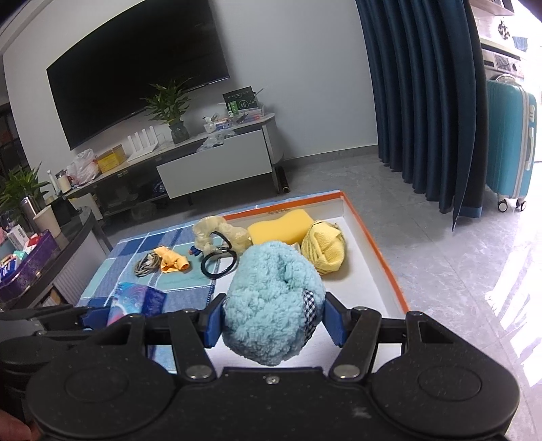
* **the point at (199, 211) distance from viewpoint:** 153 centimeters
* **depth to the point at (329, 280):** 32 centimeters
* **depth reading for the point at (284, 190):** 146 centimeters
